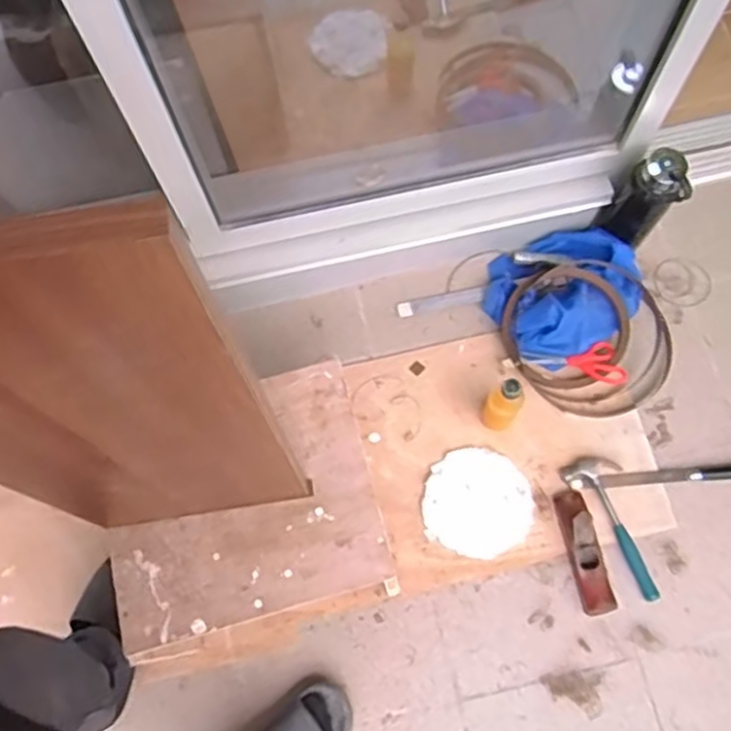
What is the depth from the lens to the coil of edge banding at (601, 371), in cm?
131.5
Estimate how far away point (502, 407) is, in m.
1.182
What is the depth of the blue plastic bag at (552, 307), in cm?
133.5
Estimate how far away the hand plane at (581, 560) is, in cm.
122.2
